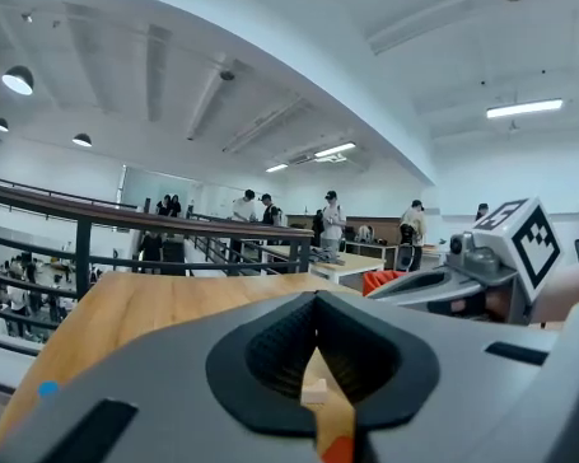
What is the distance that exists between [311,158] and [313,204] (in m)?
1.588

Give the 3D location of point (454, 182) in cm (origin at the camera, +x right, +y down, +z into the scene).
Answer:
(351.2, -93.8, 310.1)

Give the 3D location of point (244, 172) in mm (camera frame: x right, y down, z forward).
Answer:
(-1461, -1867, 5927)

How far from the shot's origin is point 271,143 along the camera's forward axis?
529.5 centimetres

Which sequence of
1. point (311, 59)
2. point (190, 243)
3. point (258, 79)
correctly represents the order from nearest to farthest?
point (311, 59) < point (258, 79) < point (190, 243)

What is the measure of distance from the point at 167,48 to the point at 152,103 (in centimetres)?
205.4

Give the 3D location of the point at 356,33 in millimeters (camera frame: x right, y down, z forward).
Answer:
(780, -2450, 1523)

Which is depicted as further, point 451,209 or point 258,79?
point 451,209

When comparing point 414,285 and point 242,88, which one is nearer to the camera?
point 414,285

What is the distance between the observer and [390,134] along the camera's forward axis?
1.966 metres

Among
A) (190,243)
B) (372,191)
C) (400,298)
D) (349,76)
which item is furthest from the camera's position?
(190,243)

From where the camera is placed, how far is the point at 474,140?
2.711m

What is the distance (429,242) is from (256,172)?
5255mm

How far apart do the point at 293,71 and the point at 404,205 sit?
12.972ft

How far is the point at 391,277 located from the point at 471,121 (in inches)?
183.40

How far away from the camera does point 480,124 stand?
2420 millimetres

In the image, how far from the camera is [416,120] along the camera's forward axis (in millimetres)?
2652

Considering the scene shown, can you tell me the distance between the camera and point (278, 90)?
3.038 metres

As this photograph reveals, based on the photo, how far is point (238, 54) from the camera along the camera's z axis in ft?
3.160

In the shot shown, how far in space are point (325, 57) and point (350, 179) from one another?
13.485 ft

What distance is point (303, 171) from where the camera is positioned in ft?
20.628

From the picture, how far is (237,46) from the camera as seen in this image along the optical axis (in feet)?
2.937

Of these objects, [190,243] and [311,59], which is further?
[190,243]
